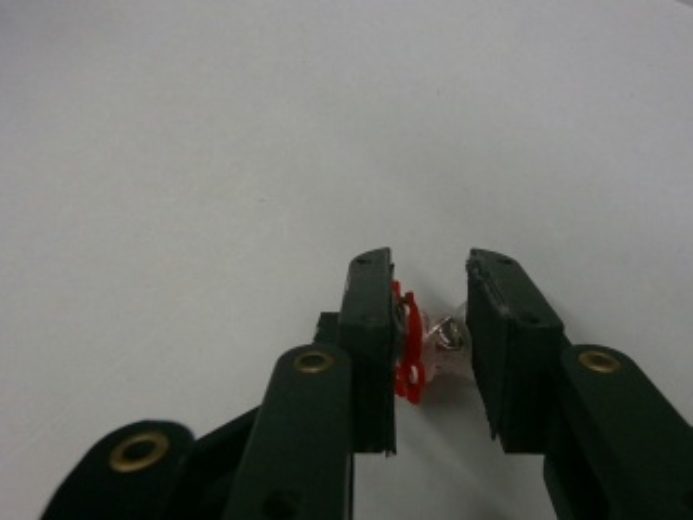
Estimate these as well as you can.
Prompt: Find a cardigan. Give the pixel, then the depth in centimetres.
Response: not in this picture

Prompt: The point at (336, 492) to the small red trinket at (408, 347), how far? Roughly is fine.
Response: 4 centimeters

Prompt: Compute the depth of the point at (362, 222) in camera coordinates. Roughly is fine.
Response: 13 centimeters

